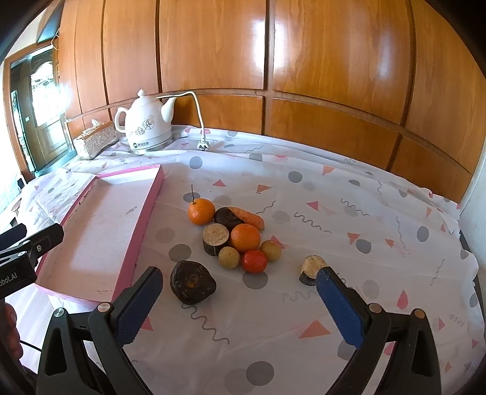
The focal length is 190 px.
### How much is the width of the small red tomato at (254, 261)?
about 1.2 in

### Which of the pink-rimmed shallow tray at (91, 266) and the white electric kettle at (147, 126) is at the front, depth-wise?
the pink-rimmed shallow tray

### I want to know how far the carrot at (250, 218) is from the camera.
about 10.2 in

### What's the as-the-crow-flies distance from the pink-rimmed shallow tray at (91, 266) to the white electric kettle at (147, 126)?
about 16.1 in

